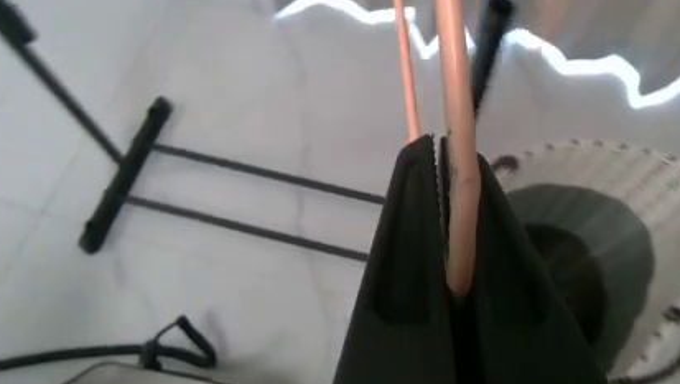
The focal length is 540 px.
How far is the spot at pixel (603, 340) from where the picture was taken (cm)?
Looks like 90.6 centimeters.

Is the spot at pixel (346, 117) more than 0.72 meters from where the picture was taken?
Yes

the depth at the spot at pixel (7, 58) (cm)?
Depth: 145.7 centimeters.

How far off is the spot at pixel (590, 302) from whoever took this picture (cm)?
Its depth is about 100.9 centimeters.

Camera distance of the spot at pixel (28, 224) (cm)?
Its depth is about 127.1 centimeters.

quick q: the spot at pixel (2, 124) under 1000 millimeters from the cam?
No

